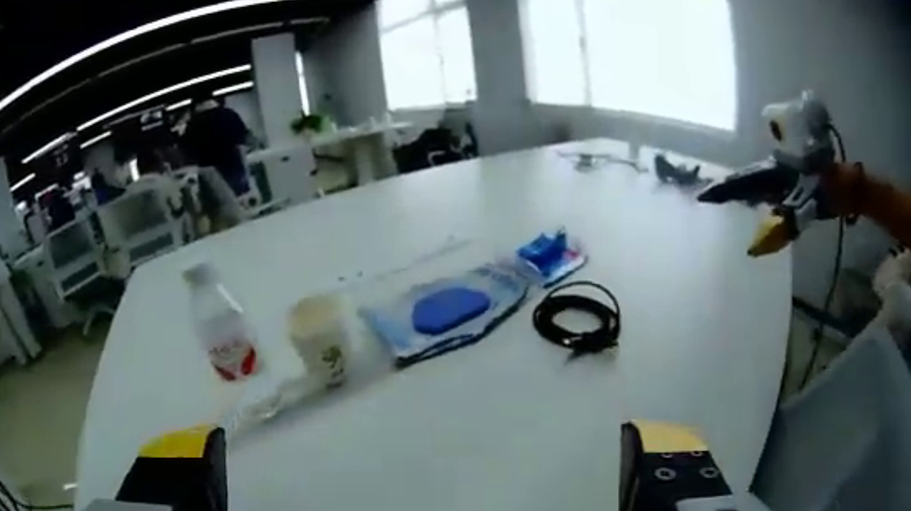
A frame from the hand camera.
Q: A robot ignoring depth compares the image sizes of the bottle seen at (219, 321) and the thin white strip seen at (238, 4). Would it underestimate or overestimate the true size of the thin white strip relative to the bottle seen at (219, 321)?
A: Underestimate.
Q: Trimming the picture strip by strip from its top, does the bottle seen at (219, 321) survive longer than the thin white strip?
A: Yes.
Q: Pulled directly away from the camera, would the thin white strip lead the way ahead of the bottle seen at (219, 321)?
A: Yes.
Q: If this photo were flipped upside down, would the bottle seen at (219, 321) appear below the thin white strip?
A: No.
